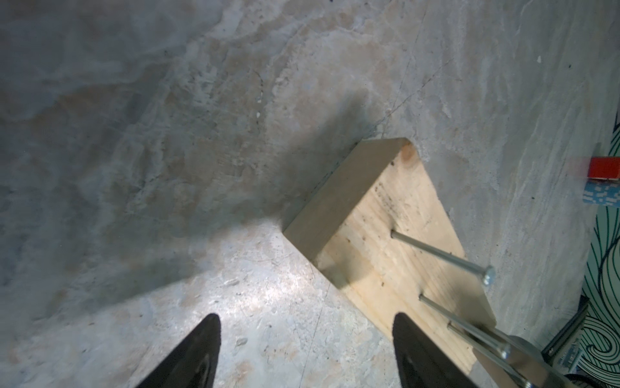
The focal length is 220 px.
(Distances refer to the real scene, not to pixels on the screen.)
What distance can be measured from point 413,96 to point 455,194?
101 mm

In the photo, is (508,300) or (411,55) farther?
(508,300)

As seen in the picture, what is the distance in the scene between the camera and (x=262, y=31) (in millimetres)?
110

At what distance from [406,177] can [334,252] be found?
5.6 cm

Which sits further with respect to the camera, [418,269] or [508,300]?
[508,300]

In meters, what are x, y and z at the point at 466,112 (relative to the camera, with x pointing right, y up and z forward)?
(0.143, 0.071, 0.193)

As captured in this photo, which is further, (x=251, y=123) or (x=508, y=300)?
(x=508, y=300)

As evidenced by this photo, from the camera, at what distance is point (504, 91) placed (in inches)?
8.42

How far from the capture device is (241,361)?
0.440 feet

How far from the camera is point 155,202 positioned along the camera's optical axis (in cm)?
10.2

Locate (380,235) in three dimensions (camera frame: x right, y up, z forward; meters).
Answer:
(0.041, -0.019, 0.119)

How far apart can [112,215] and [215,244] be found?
45 mm

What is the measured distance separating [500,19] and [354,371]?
0.31 metres

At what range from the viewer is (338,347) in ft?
0.55

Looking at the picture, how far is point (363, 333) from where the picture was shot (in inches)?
7.04

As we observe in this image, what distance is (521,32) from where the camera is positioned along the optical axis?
21.0cm

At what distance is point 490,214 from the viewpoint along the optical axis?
0.24 m
